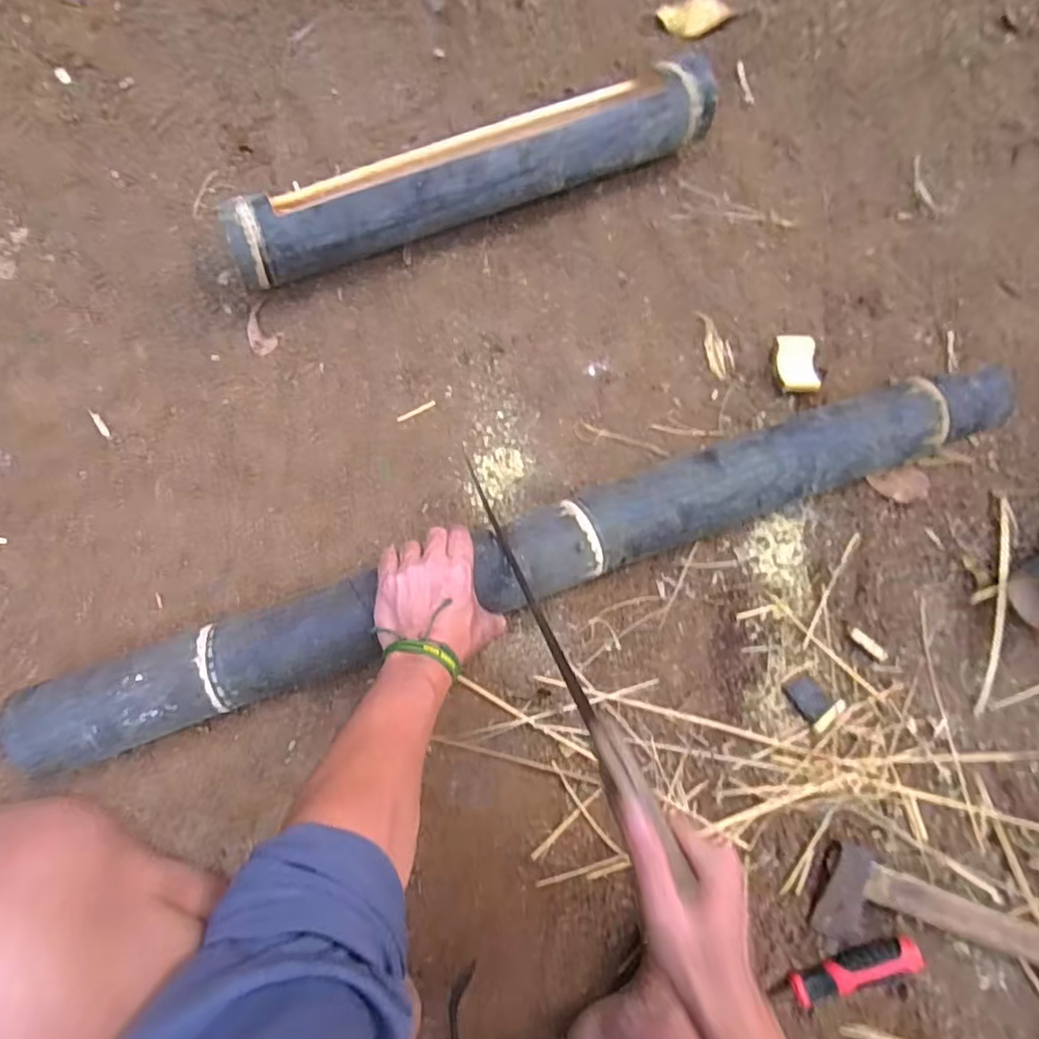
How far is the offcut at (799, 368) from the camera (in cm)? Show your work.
Edge pixels: (796, 334), (796, 394)
True span ≈ 6.5 cm
Apparent span = 394 - 334 = 60 px
Focal length ≈ 620 px
Depth = focal length · true span / apparent span = 620 · 6.5 / 60 = 67.2 cm
